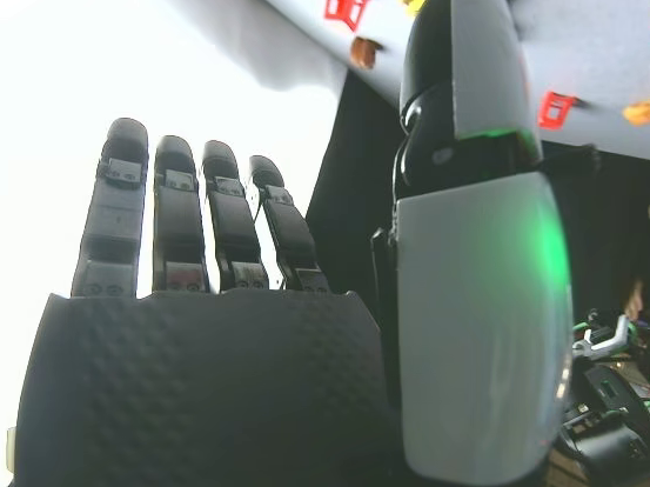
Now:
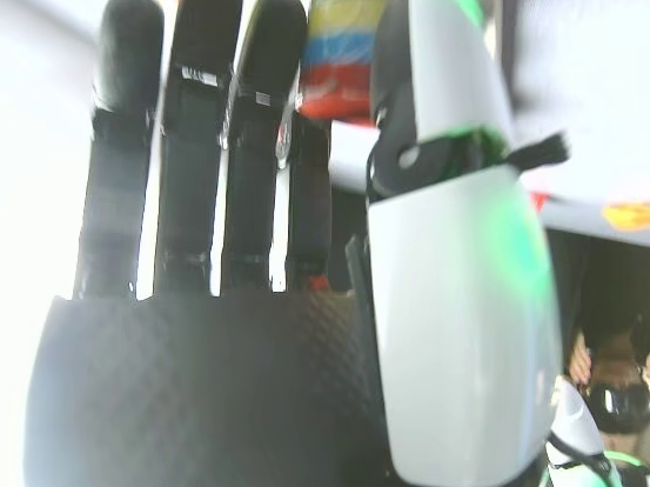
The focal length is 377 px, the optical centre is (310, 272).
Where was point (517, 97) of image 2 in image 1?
out of view
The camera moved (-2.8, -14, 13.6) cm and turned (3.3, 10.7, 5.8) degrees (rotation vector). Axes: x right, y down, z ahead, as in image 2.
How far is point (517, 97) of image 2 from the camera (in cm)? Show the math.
Same point in image 1: out of view, so can't triangulate
Depth by eye ~ 21.4 cm
